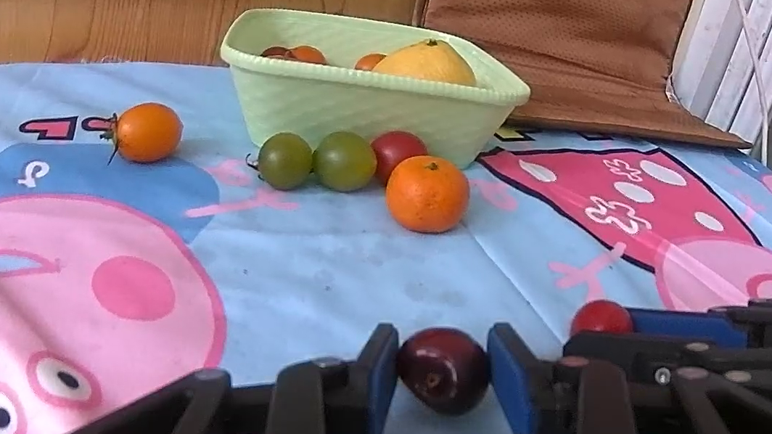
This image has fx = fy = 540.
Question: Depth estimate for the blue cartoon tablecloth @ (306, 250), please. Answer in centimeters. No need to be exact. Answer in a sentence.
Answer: In this image, the depth of the blue cartoon tablecloth @ (306, 250) is roughly 22 centimeters.

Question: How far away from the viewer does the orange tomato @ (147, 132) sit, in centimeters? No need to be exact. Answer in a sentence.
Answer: Relative to the camera, the orange tomato @ (147, 132) sits at a depth of 23 centimeters.

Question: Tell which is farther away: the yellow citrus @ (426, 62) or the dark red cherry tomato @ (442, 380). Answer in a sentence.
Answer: Comparing how far the yellow citrus @ (426, 62) and the dark red cherry tomato @ (442, 380) are from the camera, the farther is the yellow citrus.

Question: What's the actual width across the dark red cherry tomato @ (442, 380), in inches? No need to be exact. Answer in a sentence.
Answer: The real width of the dark red cherry tomato @ (442, 380) is roughly 1 inch.

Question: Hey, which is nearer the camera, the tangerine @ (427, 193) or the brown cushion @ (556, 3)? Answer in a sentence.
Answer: From the camera's viewpoint, the closer of the tangerine @ (427, 193) and the brown cushion @ (556, 3) is the tangerine.

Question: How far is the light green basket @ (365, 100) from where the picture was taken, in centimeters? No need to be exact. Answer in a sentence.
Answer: In this image, the depth of the light green basket @ (365, 100) is roughly 27 centimeters.

